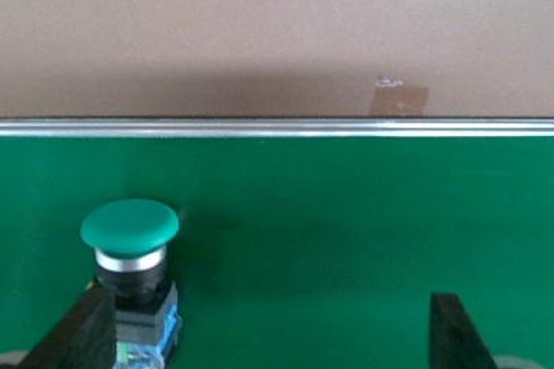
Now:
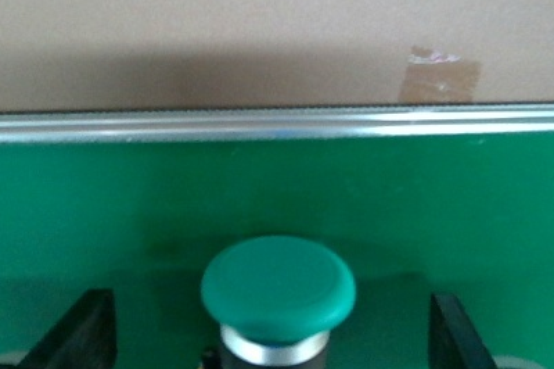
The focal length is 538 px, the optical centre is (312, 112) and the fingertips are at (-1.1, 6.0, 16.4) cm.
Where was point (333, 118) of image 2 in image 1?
[319, 125]
